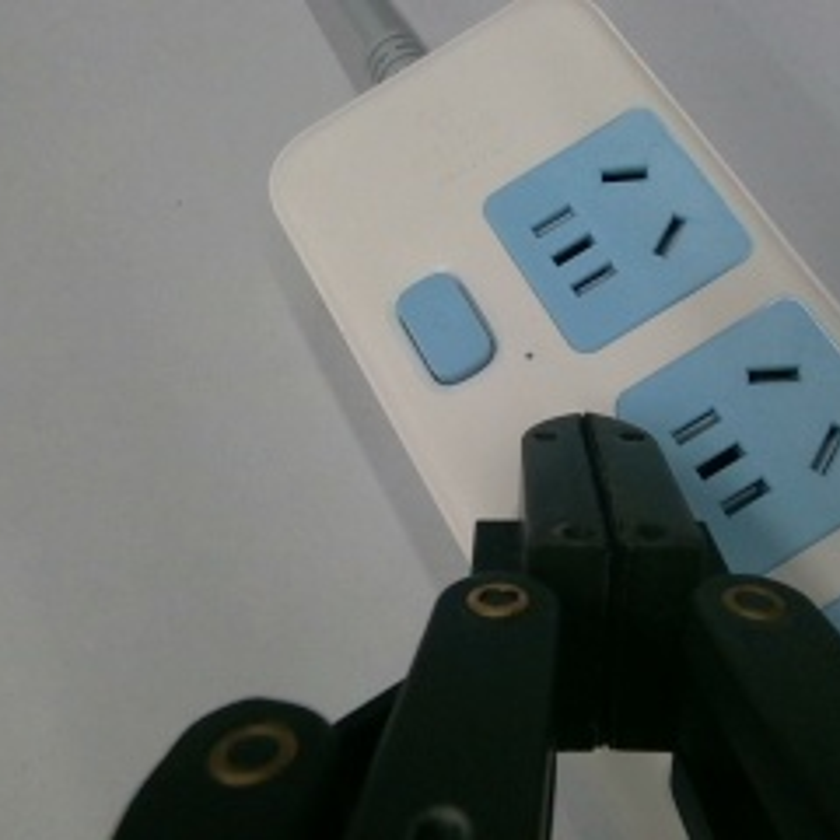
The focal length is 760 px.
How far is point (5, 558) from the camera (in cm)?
16.2
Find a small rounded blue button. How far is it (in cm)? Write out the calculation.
Pixel: (446, 327)
Endpoints: (417, 281), (473, 374)
Size in the image = √((473 - 417)² + (374 - 281)²) = 109 px
Physical size ≈ 1.9 cm
Depth = focal length × physical size / size in the image = 760 × 1.9 / 109 = 13.2 cm
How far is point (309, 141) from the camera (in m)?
0.140
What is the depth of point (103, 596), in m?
0.156
